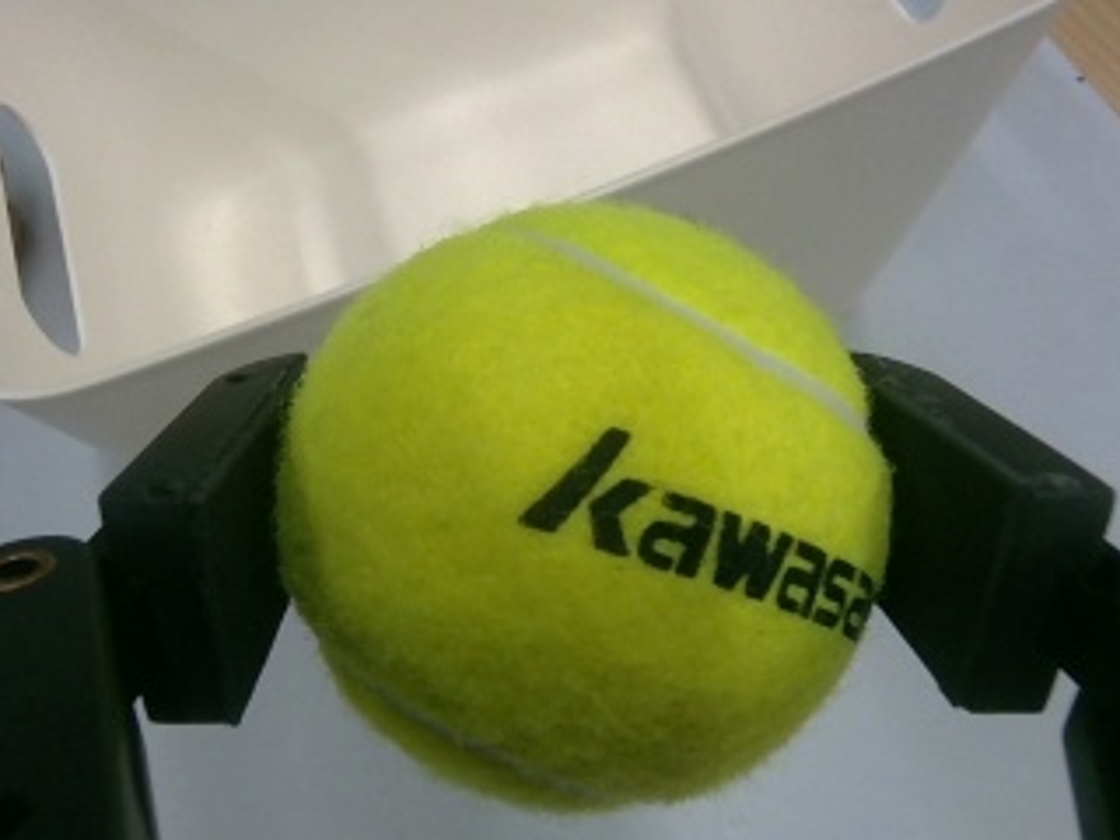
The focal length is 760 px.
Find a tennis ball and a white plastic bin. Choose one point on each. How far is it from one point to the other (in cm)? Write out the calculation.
Tennis ball: at (582, 481), depth: about 6.5 cm
White plastic bin: at (222, 148), depth: about 30.5 cm
Difference across the image: about 16.8 cm
Depth difference = 30.5 - 6.5 = 24.0 cm
Straight-line distance = sqrt(difference across the image^2 + depth difference^2) = sqrt(16.8^2 + 24.0^2) = 29.3 cm
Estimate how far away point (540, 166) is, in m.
0.32
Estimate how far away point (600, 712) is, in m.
0.07
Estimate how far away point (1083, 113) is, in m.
0.30
